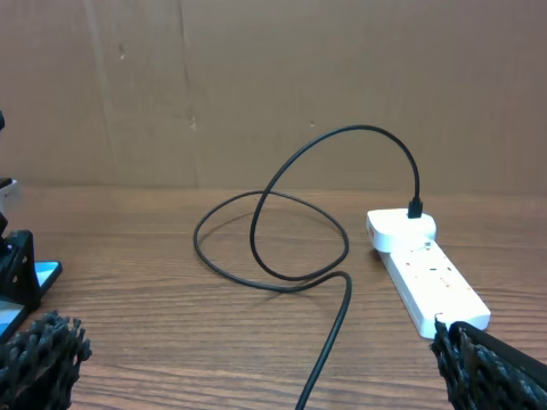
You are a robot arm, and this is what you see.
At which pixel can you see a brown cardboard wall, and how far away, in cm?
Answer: [280, 68], 54.9 cm
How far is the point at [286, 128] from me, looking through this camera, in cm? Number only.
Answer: 58.7
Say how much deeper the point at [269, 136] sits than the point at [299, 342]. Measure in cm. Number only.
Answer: 26.7
